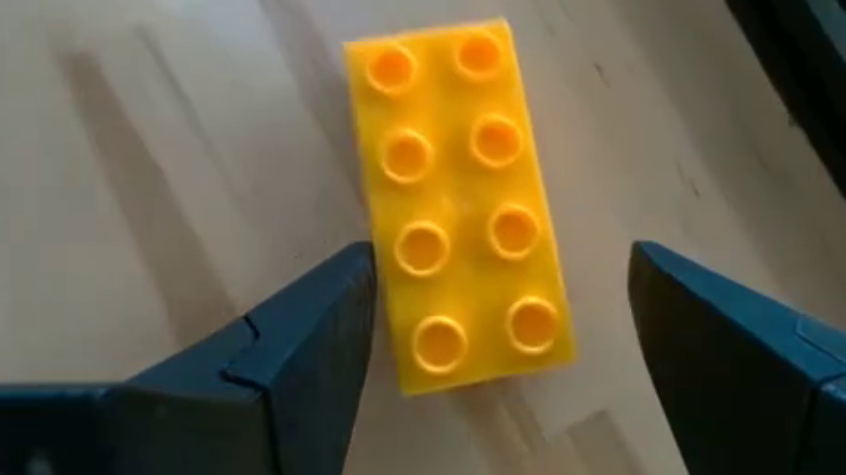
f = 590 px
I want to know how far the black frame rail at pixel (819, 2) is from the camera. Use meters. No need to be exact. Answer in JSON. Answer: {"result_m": 0.13}
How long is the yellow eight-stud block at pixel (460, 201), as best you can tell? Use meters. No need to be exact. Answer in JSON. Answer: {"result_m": 0.06}
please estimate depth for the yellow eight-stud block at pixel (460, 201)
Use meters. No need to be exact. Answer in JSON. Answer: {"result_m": 0.10}
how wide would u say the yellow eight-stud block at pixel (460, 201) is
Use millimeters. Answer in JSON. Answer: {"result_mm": 30}
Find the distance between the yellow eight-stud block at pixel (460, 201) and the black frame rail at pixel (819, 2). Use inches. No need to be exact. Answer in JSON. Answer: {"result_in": 4}
